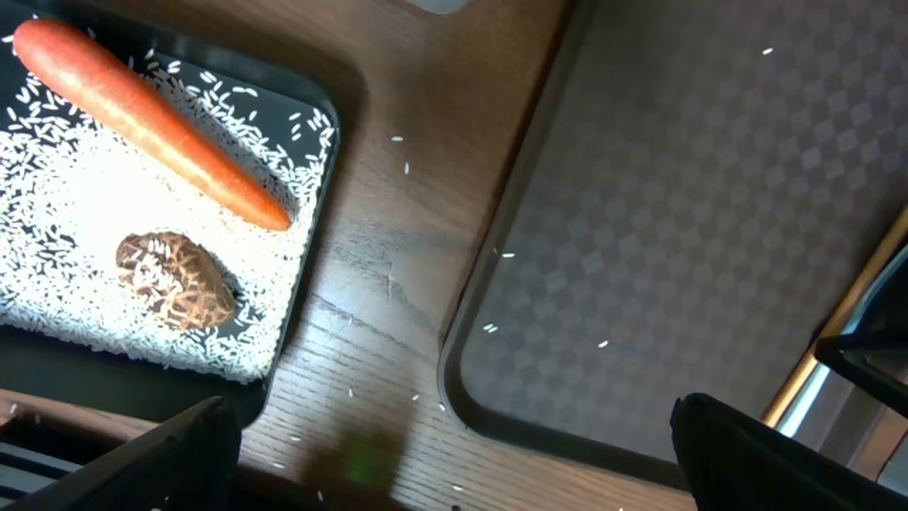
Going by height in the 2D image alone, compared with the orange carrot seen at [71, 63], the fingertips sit lower.
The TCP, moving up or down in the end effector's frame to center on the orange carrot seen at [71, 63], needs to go 6.0 cm up.
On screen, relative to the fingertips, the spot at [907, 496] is lower.
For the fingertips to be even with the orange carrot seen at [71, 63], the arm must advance 15.1 cm.
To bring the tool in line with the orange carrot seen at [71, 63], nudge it left.
